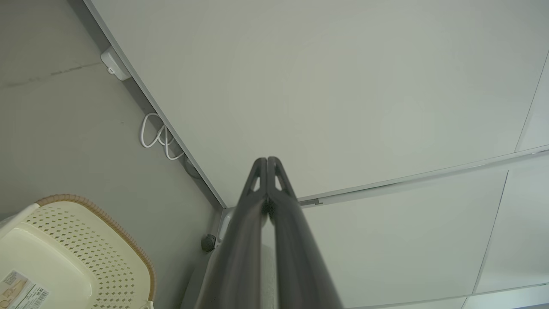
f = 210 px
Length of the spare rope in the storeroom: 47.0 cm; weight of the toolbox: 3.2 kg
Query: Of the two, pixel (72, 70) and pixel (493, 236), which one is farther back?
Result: pixel (493, 236)
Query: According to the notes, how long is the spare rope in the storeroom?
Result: 47.0 cm
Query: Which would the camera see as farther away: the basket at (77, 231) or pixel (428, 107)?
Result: pixel (428, 107)
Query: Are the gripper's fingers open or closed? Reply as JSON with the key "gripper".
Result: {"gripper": "closed"}
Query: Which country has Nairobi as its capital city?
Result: Kenya
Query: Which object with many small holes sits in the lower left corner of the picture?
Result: A cream plastic basket
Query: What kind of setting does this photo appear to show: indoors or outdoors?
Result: Indoors
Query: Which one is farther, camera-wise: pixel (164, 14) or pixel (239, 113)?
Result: pixel (239, 113)
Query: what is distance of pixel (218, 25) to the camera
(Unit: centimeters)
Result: around 56.1 cm
